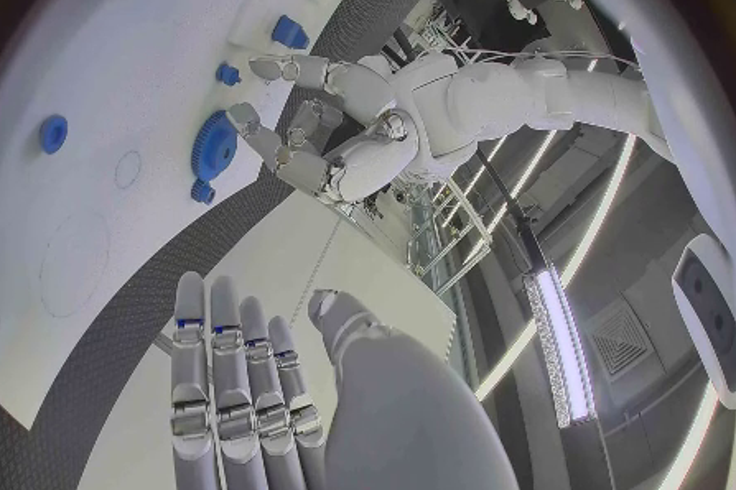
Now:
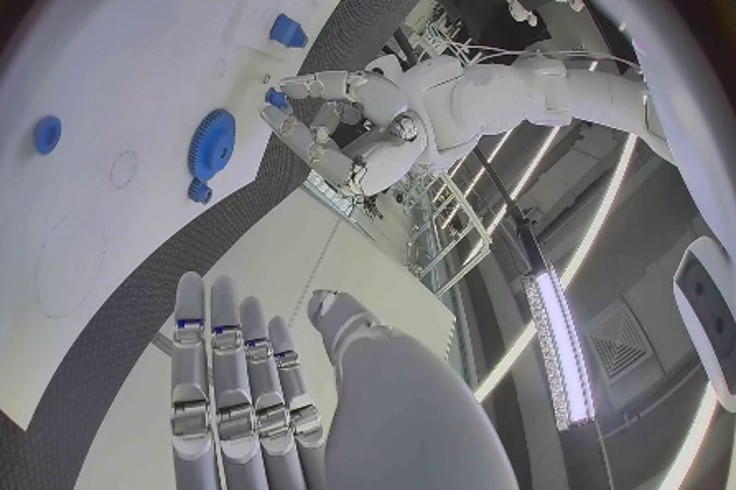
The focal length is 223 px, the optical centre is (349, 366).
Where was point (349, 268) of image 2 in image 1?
[350, 268]
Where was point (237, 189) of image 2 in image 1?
[240, 190]
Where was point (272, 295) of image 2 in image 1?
[272, 295]
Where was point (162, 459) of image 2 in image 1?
[162, 459]
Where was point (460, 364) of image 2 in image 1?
[461, 362]
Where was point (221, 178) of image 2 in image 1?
[224, 178]
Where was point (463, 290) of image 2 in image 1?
[464, 288]
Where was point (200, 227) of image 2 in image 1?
[202, 227]
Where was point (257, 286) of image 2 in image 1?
[257, 286]
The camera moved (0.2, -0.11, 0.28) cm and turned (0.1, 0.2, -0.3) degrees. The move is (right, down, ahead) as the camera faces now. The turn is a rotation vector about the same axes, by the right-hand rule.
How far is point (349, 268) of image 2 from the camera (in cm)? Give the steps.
Same point in image 1: (350, 268)
Lens distortion: too large to triangulate
Depth ≈ 101.9 cm
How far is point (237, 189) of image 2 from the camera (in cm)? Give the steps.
Same point in image 1: (240, 190)
Lens distortion: too large to triangulate
Depth ≈ 26.6 cm
